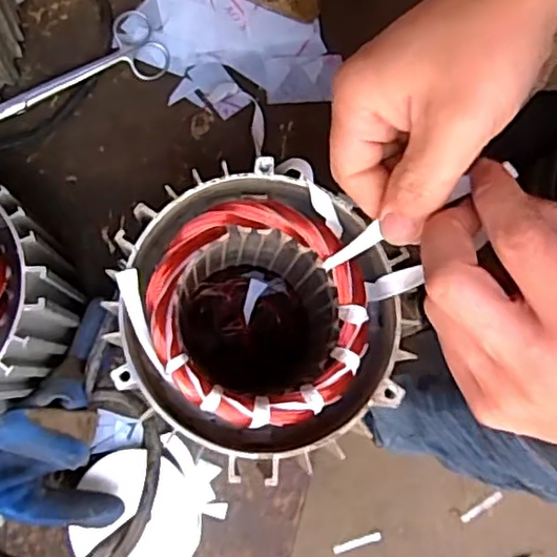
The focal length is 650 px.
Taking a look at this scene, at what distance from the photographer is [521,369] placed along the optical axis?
9.95 inches

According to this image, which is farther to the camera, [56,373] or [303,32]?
[303,32]

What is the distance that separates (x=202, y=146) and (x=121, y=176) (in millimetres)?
65

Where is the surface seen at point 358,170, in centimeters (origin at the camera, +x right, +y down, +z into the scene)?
(3.5, -4.9, 29.5)

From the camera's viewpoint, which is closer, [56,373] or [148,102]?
[56,373]

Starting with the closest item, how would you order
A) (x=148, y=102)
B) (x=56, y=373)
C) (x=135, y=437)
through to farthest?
(x=56, y=373), (x=135, y=437), (x=148, y=102)

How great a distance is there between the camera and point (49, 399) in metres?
0.378

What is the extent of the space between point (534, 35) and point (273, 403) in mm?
186

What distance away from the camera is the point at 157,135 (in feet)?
1.571

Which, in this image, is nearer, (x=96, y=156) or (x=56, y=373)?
(x=56, y=373)

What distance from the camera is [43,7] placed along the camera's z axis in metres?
0.480

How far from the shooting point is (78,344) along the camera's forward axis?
40.9cm

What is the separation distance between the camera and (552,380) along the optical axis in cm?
25.1

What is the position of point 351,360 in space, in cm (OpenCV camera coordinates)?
(3.2, 3.6, 31.2)

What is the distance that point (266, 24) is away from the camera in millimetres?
498

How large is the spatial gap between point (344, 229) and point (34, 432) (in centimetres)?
20.8

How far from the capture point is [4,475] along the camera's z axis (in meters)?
0.387

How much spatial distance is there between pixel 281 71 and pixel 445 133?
10.48 inches

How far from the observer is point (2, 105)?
0.452m

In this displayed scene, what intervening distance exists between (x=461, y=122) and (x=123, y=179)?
28.0 centimetres

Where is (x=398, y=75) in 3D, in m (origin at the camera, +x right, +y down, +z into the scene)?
(0.049, -0.084, 0.267)

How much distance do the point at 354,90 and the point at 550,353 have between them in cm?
12.5

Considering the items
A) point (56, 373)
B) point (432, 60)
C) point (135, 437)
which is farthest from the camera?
point (135, 437)
